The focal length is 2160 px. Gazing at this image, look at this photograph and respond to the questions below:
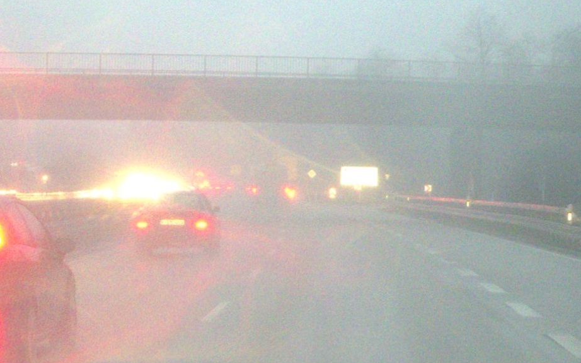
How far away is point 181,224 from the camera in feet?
145

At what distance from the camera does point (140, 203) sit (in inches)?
1740

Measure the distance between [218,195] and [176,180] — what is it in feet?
3.02

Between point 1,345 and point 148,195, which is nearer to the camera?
point 1,345

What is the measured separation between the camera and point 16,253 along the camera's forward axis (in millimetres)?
15523

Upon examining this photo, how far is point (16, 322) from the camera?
51.3 feet

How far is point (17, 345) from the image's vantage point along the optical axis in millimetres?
15543

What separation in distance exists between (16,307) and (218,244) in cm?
2877

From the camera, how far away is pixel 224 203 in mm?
44162

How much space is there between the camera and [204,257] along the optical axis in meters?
44.1

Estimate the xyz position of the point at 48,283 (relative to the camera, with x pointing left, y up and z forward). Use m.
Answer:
(1.72, -0.73, 15.50)

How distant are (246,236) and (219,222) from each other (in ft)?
2.07

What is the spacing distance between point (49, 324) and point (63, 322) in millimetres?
158

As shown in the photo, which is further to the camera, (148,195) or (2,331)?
(148,195)

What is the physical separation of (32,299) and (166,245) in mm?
28676

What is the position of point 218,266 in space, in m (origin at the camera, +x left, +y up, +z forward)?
(1.46, -1.71, 44.11)

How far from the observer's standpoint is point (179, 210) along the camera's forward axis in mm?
44227

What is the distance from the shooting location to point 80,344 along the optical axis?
1583cm

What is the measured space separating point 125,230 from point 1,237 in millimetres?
28542

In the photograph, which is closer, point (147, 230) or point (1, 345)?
point (1, 345)

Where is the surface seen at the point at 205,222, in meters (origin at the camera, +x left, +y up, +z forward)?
(1.74, -0.83, 44.19)
